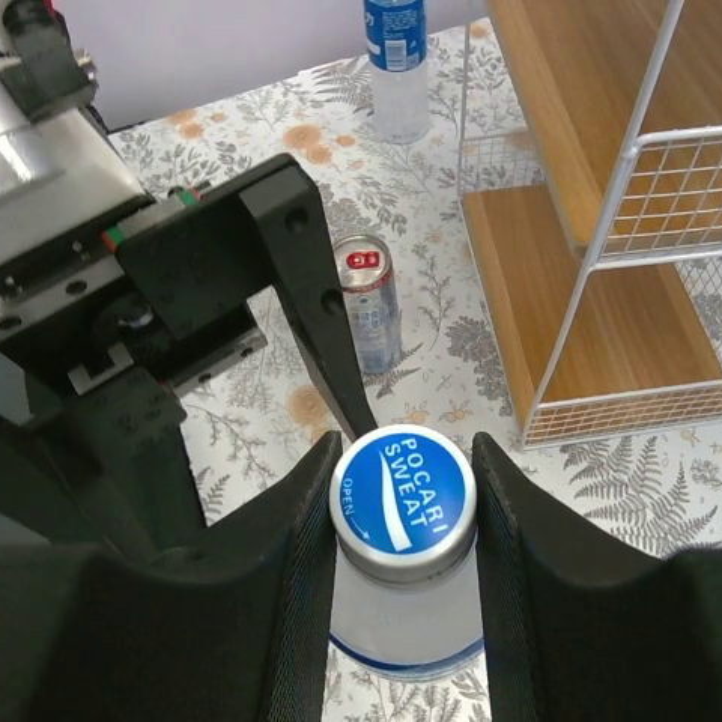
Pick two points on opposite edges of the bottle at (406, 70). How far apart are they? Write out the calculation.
Real span ≈ 5.8 cm
Opposite edges: (371, 72), (426, 69)
Apparent span = √((426 − 371)² + (72 − 69)²) = 55 px
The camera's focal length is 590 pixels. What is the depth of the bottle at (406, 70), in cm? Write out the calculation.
Distance = focal length × real span / apparent span = 590 × 5.8 / 55 = 62.2 cm
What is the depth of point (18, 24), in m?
0.118
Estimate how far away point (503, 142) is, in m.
0.696
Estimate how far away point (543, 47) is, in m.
0.372
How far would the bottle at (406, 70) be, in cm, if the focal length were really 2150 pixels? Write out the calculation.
Distance = focal length × real span / apparent span = 2150 × 5.8 / 55 = 226.7 cm
